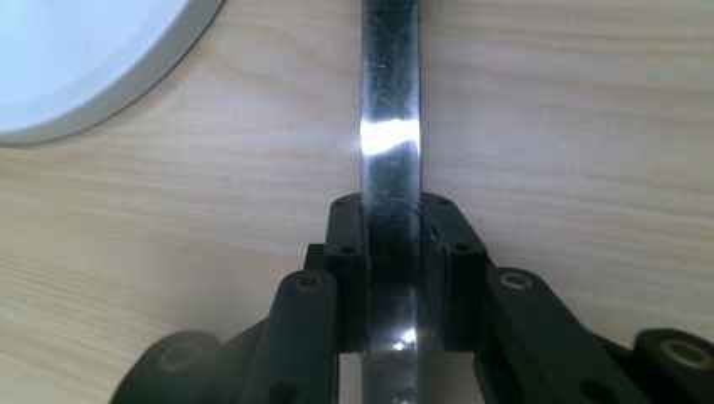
- How far apart are the point at (x=31, y=32) and the shiny handle at (x=388, y=101) in real space, point to point (cm)?
- about 14.8 cm
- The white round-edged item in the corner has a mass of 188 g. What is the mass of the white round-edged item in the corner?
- The white round-edged item has a mass of 188 g.
- please estimate depth for the point at (x=22, y=226)
I need it in cm.
- about 14.8 cm
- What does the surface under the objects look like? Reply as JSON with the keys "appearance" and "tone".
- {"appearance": "wood grain", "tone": "light"}
- I'm wondering how far the point at (x=44, y=133) is from the point at (x=462, y=186). I need it in cm.
- about 15.8 cm
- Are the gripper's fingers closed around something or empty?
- The gripper's fingers are closed around something.
- Find which of the point at (x=462, y=186) and the shiny handle at (x=388, y=101) lies farther from the camera.
- the point at (x=462, y=186)
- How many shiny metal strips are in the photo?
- There is one shiny metal strip.
